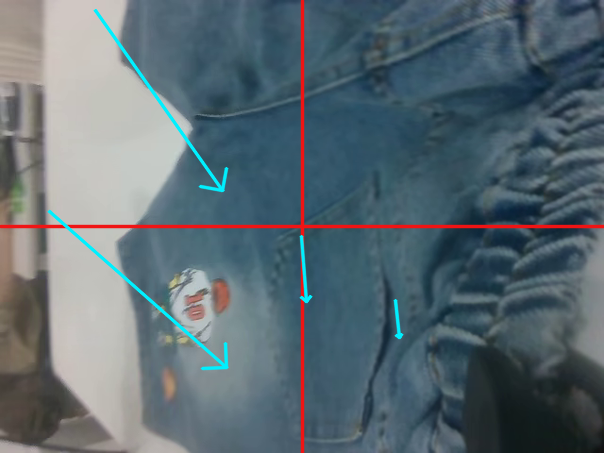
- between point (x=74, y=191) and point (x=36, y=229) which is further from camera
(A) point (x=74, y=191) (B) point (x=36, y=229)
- B
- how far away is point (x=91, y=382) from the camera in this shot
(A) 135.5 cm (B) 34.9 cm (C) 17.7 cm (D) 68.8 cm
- D
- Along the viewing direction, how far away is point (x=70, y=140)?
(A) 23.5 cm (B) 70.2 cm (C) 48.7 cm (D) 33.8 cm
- B
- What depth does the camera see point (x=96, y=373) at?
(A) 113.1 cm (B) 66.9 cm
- B
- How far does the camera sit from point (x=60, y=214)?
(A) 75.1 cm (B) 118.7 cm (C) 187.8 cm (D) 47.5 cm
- A
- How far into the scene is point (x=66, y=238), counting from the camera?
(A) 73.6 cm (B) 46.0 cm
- A
